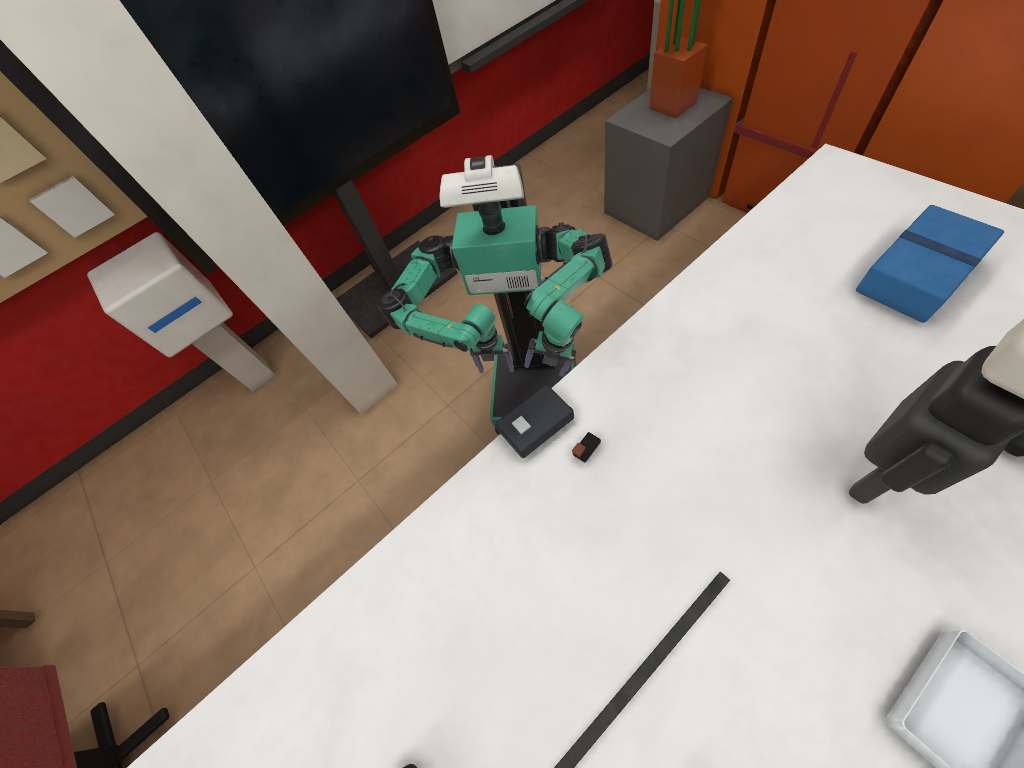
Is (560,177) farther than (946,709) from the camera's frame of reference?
Yes

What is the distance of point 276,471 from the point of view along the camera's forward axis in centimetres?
243.5

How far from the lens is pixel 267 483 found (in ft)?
7.894

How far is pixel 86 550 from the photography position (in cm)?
237.4

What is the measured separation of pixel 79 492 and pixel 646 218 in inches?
143.68

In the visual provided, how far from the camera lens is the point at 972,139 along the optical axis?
1.848 metres

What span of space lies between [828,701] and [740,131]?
2.656 m

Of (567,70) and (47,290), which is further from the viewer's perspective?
(567,70)

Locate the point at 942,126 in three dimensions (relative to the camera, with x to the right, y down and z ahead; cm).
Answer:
(178.5, -106.8, 189.1)

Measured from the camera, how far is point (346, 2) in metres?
1.844

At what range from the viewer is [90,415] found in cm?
252.6

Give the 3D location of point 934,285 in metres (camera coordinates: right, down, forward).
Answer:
(1.285, -0.300, 1.388)

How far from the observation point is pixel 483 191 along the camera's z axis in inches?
46.40

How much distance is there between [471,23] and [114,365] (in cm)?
268.6

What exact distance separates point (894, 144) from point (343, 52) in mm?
2464

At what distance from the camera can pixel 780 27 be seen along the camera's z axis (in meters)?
2.090

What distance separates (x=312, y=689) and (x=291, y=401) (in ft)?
5.873

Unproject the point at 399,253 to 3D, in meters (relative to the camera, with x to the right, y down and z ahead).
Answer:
(-0.770, -0.893, 3.121)

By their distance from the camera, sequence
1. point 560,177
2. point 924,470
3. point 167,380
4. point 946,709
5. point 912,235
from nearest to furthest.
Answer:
1. point 924,470
2. point 946,709
3. point 912,235
4. point 167,380
5. point 560,177

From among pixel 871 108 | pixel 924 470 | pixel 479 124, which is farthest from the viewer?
pixel 479 124

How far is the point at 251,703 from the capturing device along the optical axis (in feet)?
3.965

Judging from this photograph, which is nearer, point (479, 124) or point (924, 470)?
point (924, 470)

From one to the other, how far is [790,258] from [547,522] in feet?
4.301
